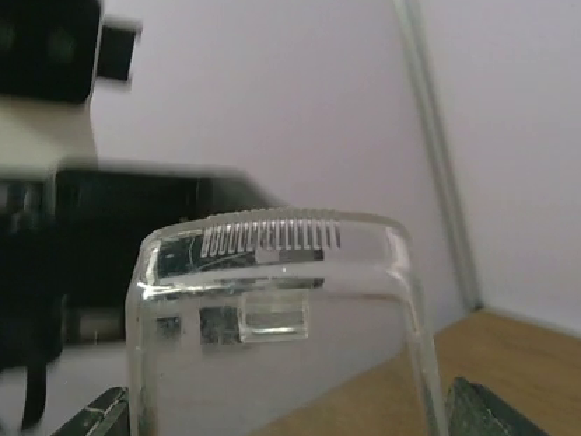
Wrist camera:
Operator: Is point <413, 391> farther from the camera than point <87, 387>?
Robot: no
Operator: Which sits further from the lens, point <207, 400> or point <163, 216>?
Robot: point <163, 216>
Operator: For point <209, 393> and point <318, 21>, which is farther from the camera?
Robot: point <318, 21>
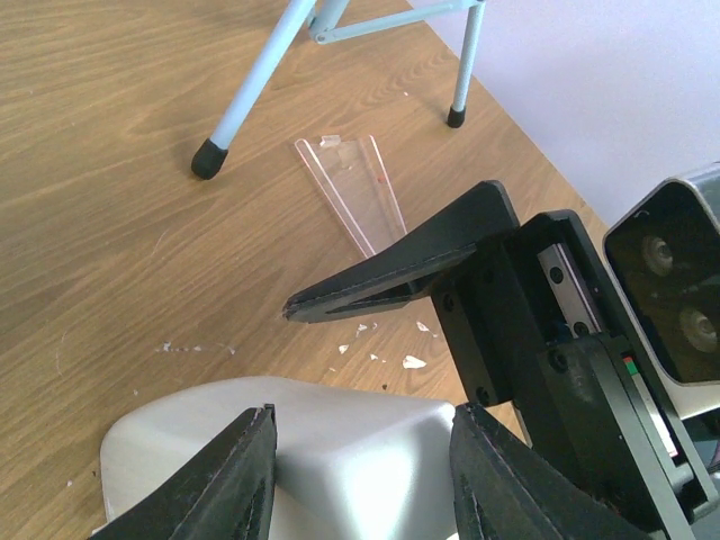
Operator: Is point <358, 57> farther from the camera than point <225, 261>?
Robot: yes
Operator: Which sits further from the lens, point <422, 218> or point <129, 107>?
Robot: point <422, 218>
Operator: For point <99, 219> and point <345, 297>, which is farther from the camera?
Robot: point <99, 219>
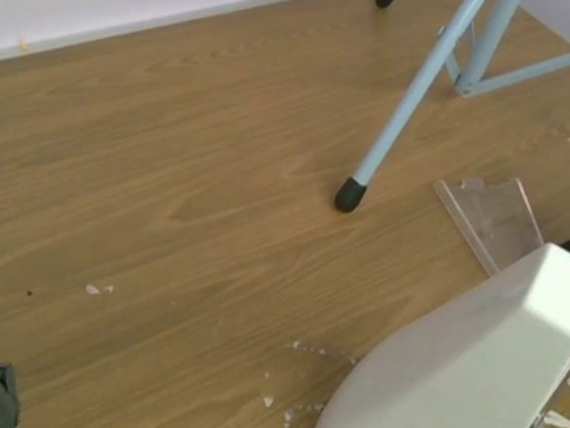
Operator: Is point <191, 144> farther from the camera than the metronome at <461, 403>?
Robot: yes
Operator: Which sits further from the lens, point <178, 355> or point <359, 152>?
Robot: point <359, 152>
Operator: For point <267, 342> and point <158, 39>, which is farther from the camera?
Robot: point <158, 39>
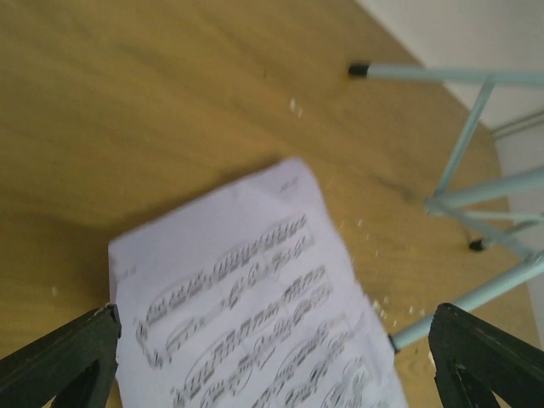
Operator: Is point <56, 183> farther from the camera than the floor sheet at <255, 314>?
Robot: no
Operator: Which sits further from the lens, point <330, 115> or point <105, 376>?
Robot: point <330, 115>
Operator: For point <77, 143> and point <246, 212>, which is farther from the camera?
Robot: point <246, 212>
